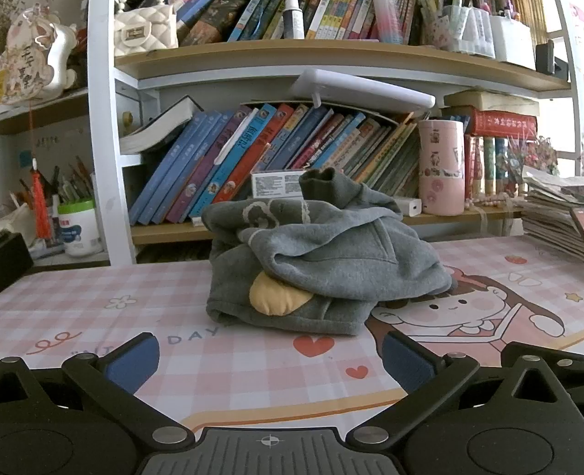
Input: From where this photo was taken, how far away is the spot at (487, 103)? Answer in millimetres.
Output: ~590 millimetres
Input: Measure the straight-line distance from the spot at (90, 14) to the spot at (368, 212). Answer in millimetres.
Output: ~515 millimetres
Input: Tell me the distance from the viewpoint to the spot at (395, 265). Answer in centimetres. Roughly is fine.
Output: ~33 centimetres
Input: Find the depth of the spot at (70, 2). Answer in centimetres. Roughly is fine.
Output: ~55 centimetres
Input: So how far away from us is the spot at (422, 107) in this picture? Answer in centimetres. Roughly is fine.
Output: ~51 centimetres
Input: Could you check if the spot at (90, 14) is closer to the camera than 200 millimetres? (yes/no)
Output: no
